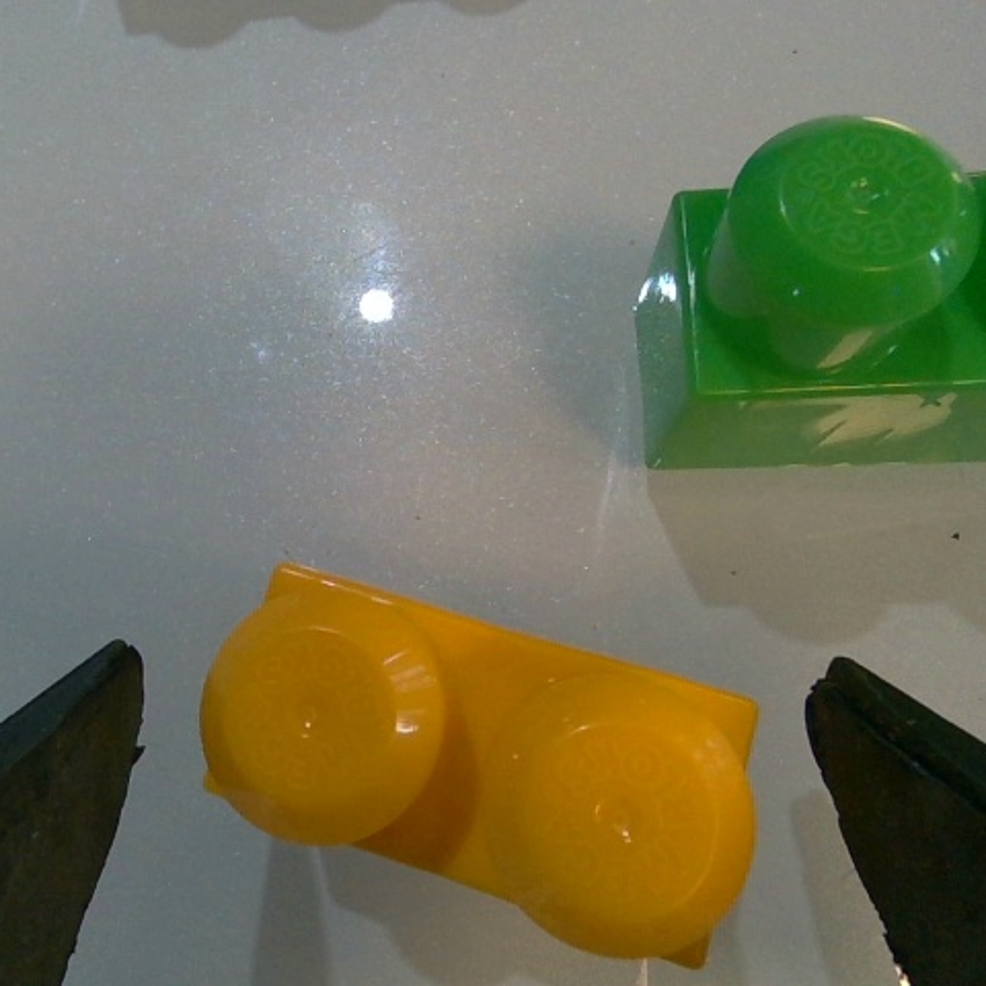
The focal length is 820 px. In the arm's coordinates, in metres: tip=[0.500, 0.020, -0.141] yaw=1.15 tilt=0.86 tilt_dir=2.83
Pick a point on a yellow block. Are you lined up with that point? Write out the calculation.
Yellow block: pixel (452, 750)
Going straight down, the gripper lands at: (470, 677)
Error right in the picture ≈ -0.001 m
Error up in the picture ≈ -0.009 m
Picture right, in the arm's axes = (cos(yaw), sin(yaw)) = (cos(1.15), sin(1.15)) = (0.408, 0.913)
Picture up, in the arm's axes = (-sin(yaw), cos(yaw)) = (-0.913, 0.408)
Move = error right * picture right + error up * picture up = -0.001 * (0.408, 0.913) + (-0.009) * (-0.913, 0.408) = (0.008, -0.005) m
Goal = tip + move = (0.500, 0.020) + (0.008, -0.005) = (0.508, 0.015) m
Distance to move = sqrt(0.008^2 + (-0.005)^2) = 0.009 m
Lined up (within 0.02 m)? 0.009 < 0.02, so yes
